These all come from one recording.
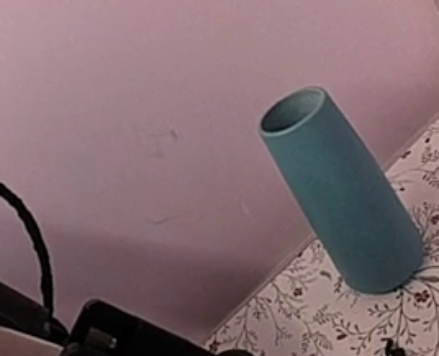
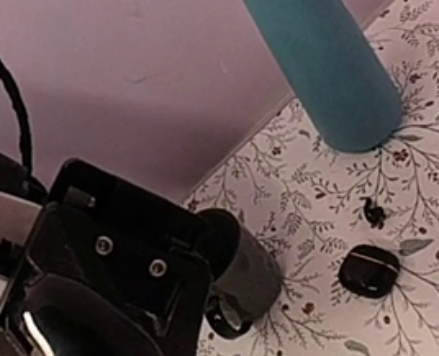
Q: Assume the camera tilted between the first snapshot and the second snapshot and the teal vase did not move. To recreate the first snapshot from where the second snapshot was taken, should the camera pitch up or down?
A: up
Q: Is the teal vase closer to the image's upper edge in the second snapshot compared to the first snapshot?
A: yes
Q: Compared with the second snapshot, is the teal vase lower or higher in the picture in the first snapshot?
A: lower
